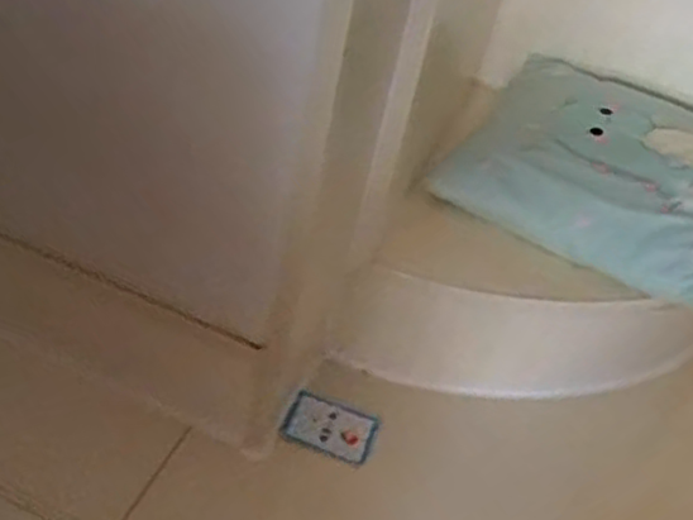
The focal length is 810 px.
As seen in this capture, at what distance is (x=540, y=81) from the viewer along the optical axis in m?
1.000

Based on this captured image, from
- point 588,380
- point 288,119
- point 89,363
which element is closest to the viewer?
point 288,119

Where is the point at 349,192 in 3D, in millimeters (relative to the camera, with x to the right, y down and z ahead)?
(2, -60, 736)

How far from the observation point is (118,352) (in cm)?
73.1

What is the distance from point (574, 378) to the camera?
874 millimetres

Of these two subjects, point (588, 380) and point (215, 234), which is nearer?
point (215, 234)

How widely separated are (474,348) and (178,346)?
0.292 meters

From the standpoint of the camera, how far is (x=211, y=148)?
0.646m

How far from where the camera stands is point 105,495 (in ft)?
2.410

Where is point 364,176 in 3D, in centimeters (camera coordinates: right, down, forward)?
(1.6, -7.4, 72.9)

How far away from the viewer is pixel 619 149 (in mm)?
868

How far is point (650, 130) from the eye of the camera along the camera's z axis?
2.972 ft

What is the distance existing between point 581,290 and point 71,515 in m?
0.525

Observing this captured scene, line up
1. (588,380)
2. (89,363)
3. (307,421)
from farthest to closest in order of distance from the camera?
1. (588,380)
2. (307,421)
3. (89,363)

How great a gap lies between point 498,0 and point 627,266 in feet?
1.285

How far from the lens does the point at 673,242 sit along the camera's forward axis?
2.567 ft

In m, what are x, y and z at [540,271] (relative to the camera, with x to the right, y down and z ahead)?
(0.190, 0.011, 0.819)

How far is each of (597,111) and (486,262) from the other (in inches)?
9.34

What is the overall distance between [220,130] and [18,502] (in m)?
0.386

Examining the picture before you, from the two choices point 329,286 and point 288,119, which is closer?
point 288,119

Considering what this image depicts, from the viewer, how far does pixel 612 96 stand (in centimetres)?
95.4

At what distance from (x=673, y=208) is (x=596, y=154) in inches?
3.66

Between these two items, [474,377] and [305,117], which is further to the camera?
[474,377]
